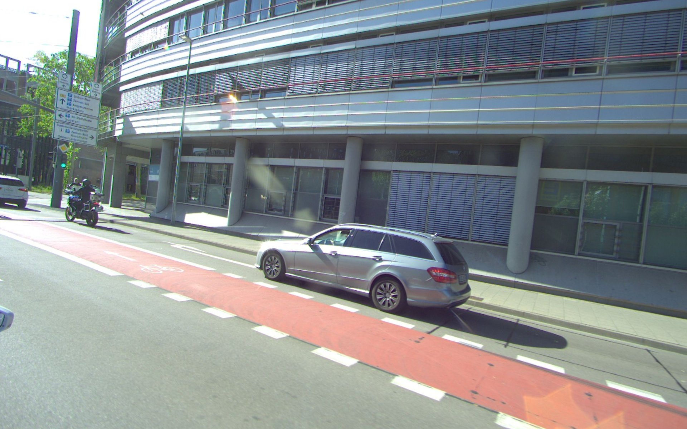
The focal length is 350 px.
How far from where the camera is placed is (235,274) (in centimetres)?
809

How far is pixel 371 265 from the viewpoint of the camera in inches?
261

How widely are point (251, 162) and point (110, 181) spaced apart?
20981 mm

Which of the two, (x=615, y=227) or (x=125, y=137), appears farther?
(x=125, y=137)

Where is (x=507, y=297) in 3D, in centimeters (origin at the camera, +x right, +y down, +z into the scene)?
(408, 178, 888)

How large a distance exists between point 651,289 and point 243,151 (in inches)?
599

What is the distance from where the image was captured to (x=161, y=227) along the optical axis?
15690mm

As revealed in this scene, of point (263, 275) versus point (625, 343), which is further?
point (263, 275)

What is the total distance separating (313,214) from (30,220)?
1061 cm

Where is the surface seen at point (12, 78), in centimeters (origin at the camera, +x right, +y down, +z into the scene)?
(-5510, -2318, 5853)

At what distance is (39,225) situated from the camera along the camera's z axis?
12326 mm

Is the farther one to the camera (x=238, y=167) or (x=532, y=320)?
(x=238, y=167)

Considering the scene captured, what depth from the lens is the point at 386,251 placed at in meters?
6.65

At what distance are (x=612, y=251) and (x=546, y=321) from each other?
4.68 metres

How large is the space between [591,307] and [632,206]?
3524 millimetres

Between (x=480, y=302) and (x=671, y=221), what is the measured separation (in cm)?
639

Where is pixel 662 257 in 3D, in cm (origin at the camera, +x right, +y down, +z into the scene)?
(869, 88, 965)

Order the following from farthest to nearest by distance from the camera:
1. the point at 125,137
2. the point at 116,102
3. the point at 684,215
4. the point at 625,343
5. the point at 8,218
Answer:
the point at 116,102 → the point at 125,137 → the point at 8,218 → the point at 684,215 → the point at 625,343

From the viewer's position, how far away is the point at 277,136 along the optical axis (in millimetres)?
14796

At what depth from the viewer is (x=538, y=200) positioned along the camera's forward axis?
11097 millimetres

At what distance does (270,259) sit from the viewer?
801 centimetres

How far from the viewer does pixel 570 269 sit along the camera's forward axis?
10.1m

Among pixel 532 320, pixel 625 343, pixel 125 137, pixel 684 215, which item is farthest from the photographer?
pixel 125 137
